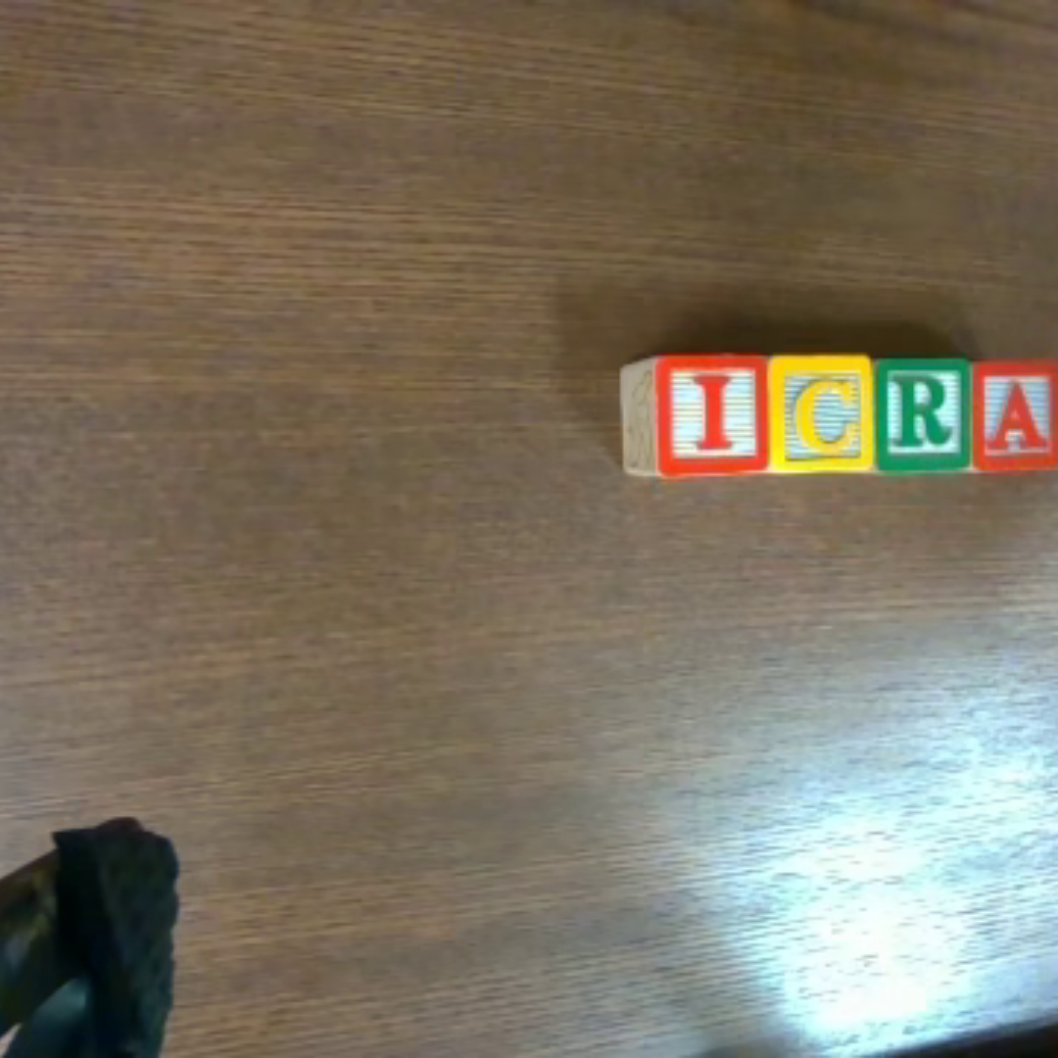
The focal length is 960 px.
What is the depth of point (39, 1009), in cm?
7.0
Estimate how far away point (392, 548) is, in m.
0.246
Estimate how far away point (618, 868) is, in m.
0.271
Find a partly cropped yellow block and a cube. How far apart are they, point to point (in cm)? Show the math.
Partly cropped yellow block: at (815, 383), depth ≈ 24.5 cm
Cube: at (1018, 412), depth ≈ 26.7 cm
Offset across the image ≈ 6.1 cm
Depth offset = 26.7 − 24.5 = 2.2 cm
Straight-line distance = √(offset across the image² + depth offset²) = √(6.1² + 2.2²) = 6.5 cm
